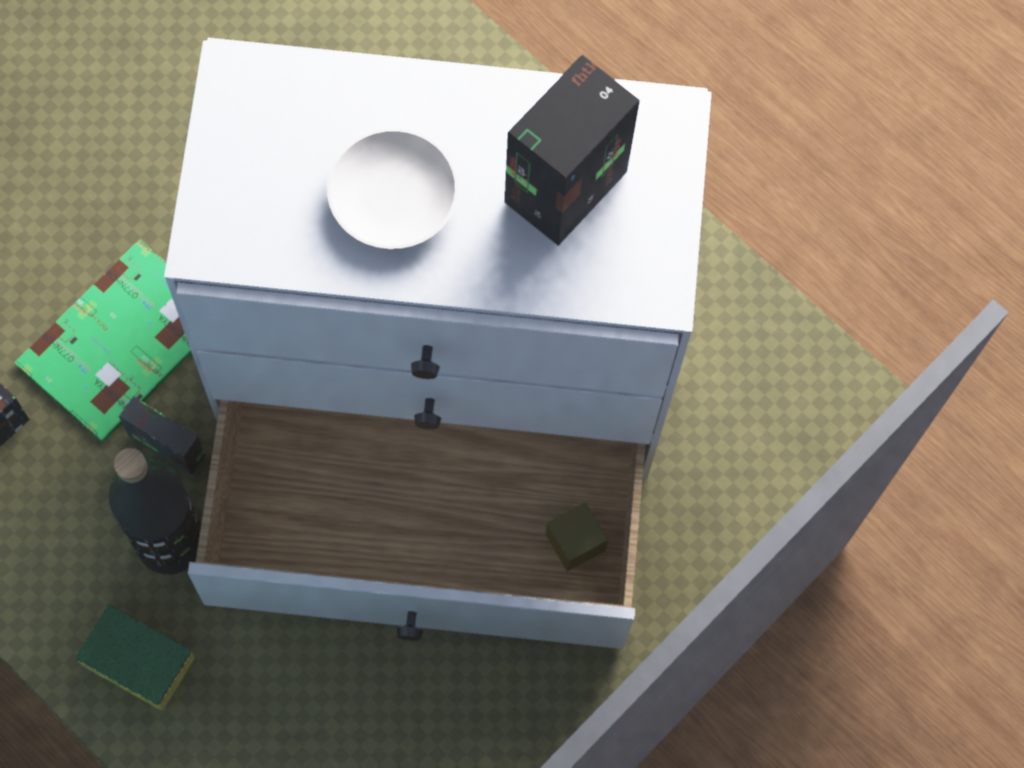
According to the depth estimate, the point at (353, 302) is 192cm from the camera.
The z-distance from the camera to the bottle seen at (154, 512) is 213cm.
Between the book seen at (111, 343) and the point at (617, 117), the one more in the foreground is the point at (617, 117).
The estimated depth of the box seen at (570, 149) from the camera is 180cm.
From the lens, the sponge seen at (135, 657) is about 225cm away.
